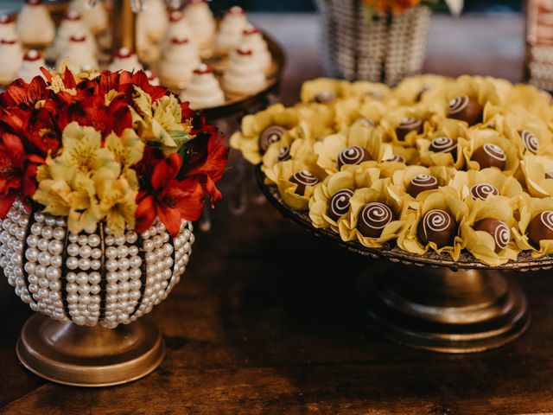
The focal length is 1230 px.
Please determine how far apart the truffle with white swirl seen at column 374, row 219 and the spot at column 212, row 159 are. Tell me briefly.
~121 millimeters
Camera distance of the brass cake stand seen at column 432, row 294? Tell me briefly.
Looks like 986 millimeters.
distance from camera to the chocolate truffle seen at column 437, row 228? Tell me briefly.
About 856 millimeters from the camera.
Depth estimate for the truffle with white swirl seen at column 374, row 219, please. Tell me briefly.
Roughly 864 millimeters from the viewpoint.
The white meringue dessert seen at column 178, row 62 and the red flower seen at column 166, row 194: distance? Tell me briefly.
I'd say 322 millimeters.
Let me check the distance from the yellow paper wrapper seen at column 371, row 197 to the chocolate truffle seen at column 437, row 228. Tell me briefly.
Straight line: 57 millimeters.
